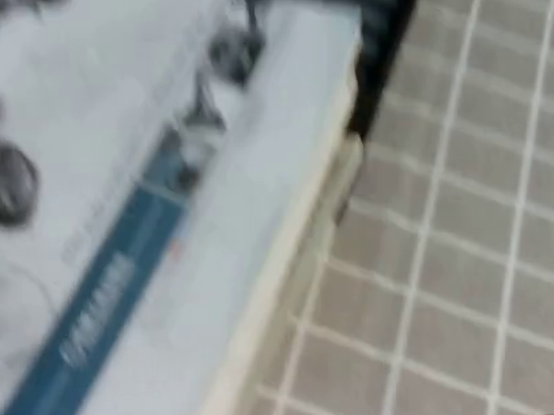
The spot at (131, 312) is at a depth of 10.5 inches.
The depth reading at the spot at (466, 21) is 21.6 inches.
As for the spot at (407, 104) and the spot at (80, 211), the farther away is the spot at (407, 104).
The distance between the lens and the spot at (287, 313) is 12.2 inches.
